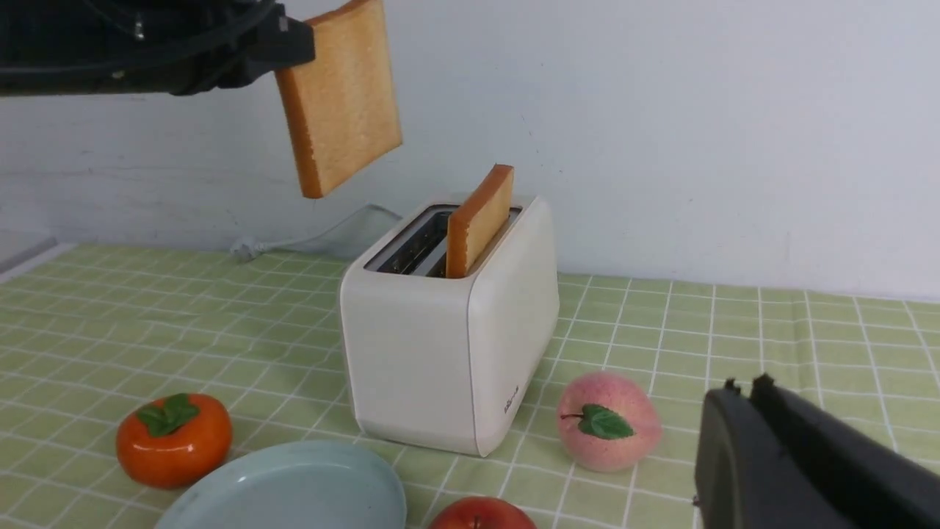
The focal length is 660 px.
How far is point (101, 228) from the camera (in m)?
1.12
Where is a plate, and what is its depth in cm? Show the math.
Pixel: (305, 483)
Endpoints: (193, 484), (402, 484)
Span in the image = 402 - 193 = 209 px
True span: about 17.0 cm
Depth = focal length * true span / span in the image = 660 * 17.0 / 209 = 53.7 cm
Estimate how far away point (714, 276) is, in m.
0.80
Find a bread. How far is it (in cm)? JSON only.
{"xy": [478, 219], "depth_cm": 49.8}
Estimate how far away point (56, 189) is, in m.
1.11
